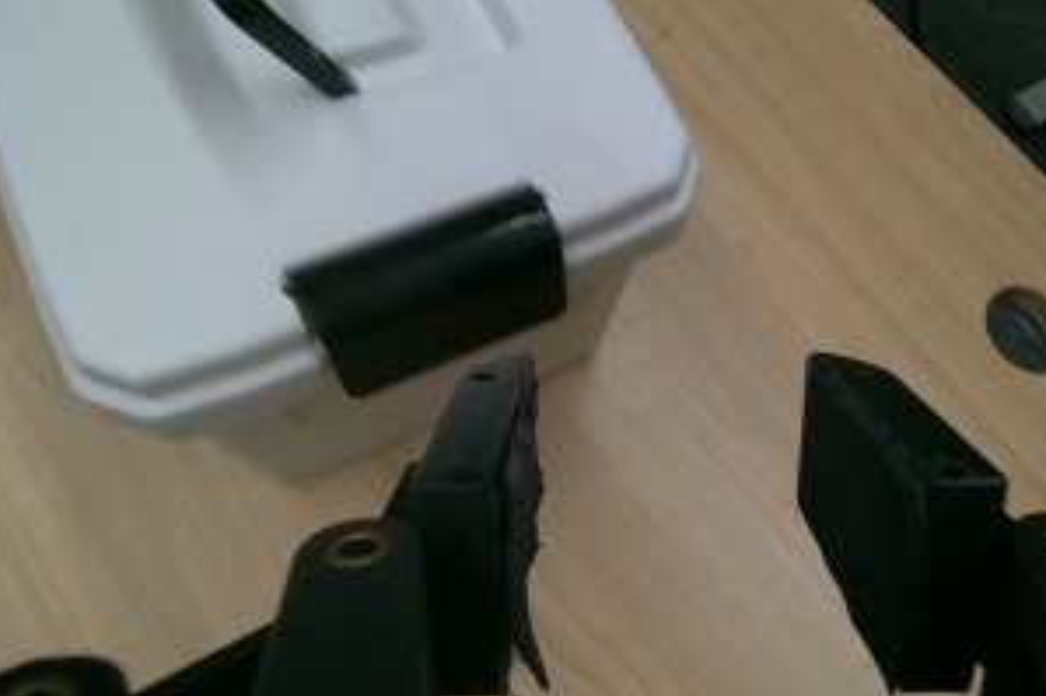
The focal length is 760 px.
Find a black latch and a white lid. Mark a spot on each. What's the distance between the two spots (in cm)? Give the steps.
Black latch: pixel (411, 299), depth ≈ 18.1 cm
White lid: pixel (194, 176), depth ≈ 19.6 cm
Offset across the image ≈ 6.9 cm
Depth offset = 19.6 - 18.1 = 1.5 cm
Distance = sqrt(offset across the image^2 + depth offset^2) = sqrt(6.9^2 + 1.5^2) = 7.1 cm
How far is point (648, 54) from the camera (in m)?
0.42
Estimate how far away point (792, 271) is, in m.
0.38
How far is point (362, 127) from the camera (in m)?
0.21
